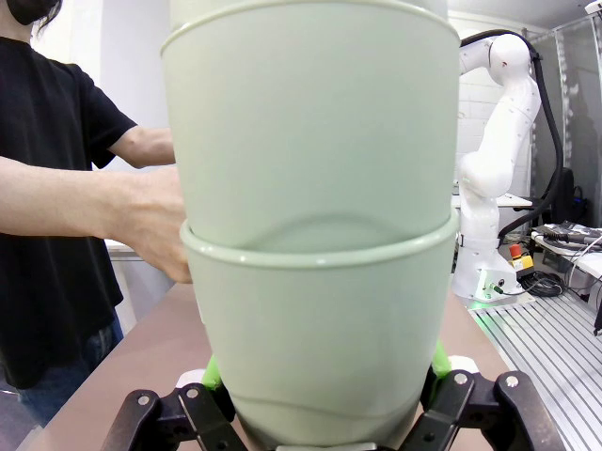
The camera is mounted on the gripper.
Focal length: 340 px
Q: How far is the cups near (314, 236) from where the picture was taken? (Unit: millimeters)
A: 64 mm.
Q: Depth-wise, how much farther is point (587, 157) than point (218, 287)? (Unit: millimeters)
A: 2475 mm.
Q: I'm wondering how far point (71, 285) is from the cups near (314, 236). (Unit: millimeters)
A: 648 mm.
Q: Depth reading at point (71, 285)? (Unit: millimeters)
A: 535 mm.
Q: Could you estimate how far point (362, 339) is from the camera? (Unit: millimeters)
A: 71 mm.
